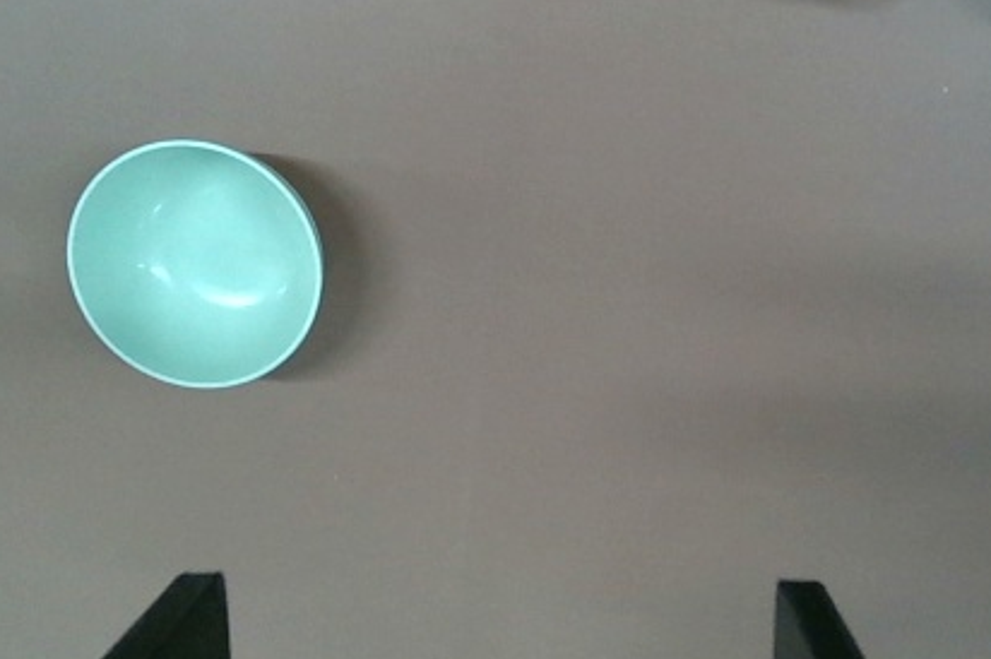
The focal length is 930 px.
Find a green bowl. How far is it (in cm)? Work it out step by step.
Location: (193, 246)
Edges: (68, 263), (321, 263)
Size in pixels = 321 − 68 = 253 px
True size ≈ 13.2 cm
Depth = focal length × true size ÷ size in pixels = 930 × 13.2 ÷ 253 = 48.5 cm
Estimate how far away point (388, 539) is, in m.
0.586
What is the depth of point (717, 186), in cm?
53.0
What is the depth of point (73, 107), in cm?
52.6
